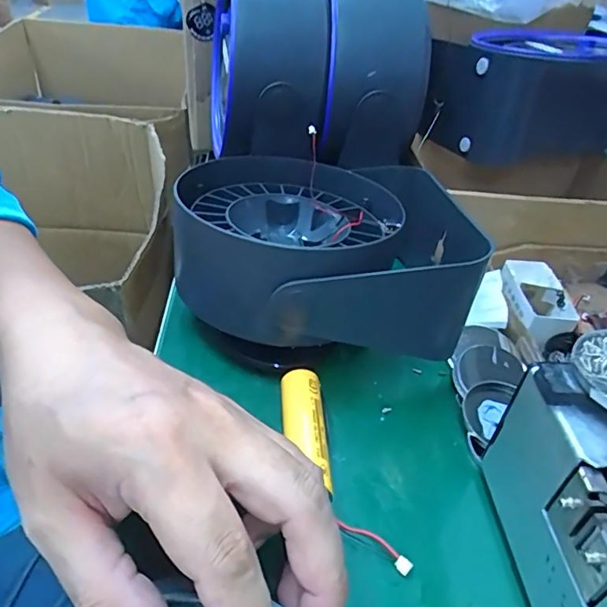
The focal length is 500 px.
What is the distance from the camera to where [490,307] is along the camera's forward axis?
35.3 centimetres

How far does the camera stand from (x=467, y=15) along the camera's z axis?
46.4 centimetres

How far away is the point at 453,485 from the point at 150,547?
0.156 m

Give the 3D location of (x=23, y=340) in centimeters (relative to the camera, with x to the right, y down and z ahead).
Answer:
(-12.1, 1.6, 21.6)

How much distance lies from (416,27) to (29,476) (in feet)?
1.251

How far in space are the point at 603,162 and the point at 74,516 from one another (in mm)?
447

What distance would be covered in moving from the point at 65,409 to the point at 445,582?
179 millimetres

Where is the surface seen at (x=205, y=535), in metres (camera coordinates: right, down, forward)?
(-0.031, 0.074, 0.160)

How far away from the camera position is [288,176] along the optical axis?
1.205ft

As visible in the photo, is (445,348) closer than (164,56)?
Yes

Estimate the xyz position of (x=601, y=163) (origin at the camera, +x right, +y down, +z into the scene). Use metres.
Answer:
(0.246, -0.115, 0.420)

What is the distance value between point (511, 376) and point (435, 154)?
231 mm

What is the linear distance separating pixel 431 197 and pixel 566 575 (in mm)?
243

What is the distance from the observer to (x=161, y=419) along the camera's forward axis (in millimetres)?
177

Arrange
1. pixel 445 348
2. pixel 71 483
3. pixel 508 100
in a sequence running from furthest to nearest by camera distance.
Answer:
1. pixel 508 100
2. pixel 445 348
3. pixel 71 483

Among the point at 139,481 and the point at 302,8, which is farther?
the point at 302,8

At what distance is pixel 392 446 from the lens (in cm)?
28.4

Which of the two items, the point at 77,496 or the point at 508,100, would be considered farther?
the point at 508,100

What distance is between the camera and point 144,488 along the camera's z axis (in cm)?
16.5

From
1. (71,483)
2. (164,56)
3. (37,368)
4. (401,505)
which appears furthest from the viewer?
(164,56)

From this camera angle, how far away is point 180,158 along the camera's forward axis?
918mm

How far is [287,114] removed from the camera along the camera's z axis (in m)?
0.357

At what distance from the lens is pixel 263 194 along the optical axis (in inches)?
14.17
